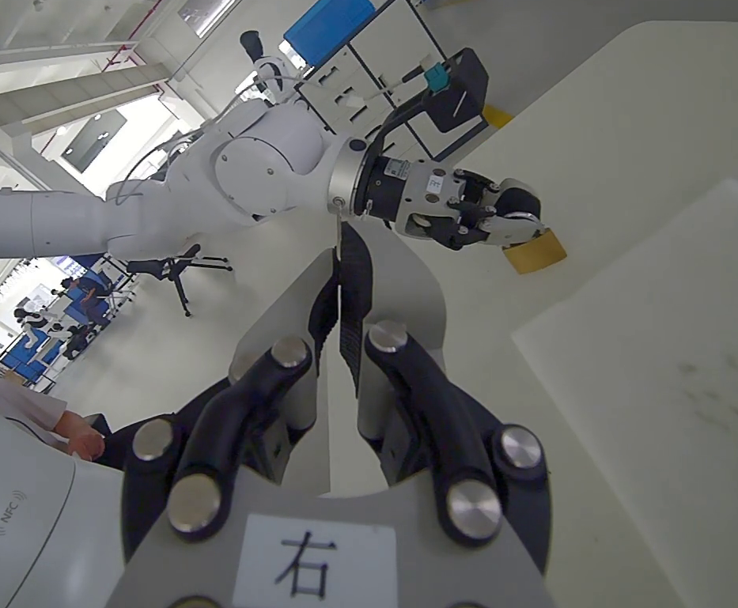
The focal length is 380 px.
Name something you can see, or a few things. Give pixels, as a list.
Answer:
- thin silver key (346, 235)

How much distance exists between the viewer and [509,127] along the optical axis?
544mm

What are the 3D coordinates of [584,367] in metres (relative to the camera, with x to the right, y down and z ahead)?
(0.146, 0.041, 0.282)

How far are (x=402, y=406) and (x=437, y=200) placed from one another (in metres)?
0.26

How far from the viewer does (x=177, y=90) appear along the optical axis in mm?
4659

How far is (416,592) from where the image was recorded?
0.05 metres

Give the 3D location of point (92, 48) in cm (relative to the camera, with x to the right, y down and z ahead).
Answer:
(-345.3, -320.0, 386.9)

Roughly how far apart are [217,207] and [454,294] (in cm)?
26.0

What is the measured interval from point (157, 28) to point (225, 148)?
6073mm

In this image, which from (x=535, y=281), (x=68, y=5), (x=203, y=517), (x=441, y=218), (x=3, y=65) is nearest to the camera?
(x=203, y=517)

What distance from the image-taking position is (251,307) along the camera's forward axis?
2.81m

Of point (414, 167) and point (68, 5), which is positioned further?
point (68, 5)

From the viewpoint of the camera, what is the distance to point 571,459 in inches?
10.06

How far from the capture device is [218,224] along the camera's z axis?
38.2 cm

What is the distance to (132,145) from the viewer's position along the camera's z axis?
14.569 feet

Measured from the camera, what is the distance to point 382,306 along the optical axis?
0.10 m

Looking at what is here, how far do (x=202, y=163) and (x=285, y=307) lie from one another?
0.29 meters
